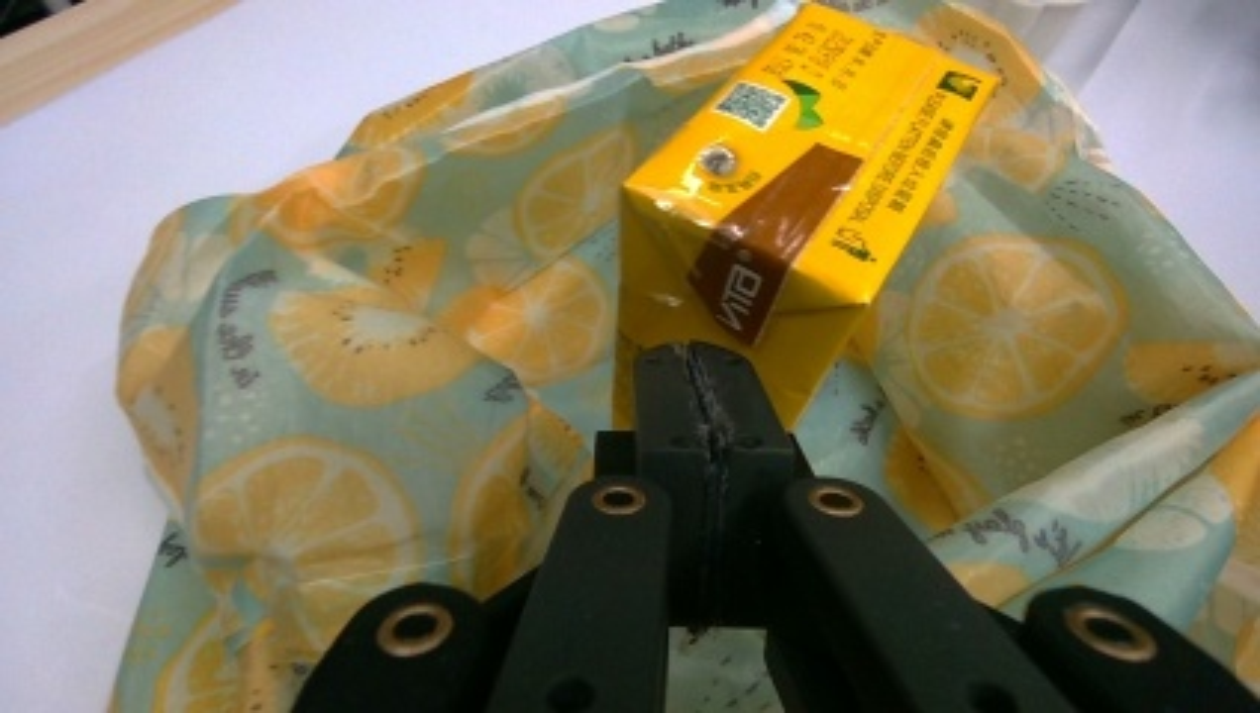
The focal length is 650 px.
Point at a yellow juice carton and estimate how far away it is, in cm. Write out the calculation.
Pixel: (777, 200)
Endpoints: (675, 135), (895, 259)
Size in the image = sqrt((895 - 675)**2 + (259 - 135)**2) = 253 px
Physical size ~ 3.8 cm
Distance = focal length * physical size / size in the image = 650 * 3.8 / 253 = 9.8 cm
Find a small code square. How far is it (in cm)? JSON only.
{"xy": [753, 102], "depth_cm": 10.4}
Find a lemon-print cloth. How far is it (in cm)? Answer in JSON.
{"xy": [364, 363], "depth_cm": 13.1}
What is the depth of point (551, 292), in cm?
21.2
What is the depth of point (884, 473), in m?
0.187
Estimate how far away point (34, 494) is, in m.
0.176
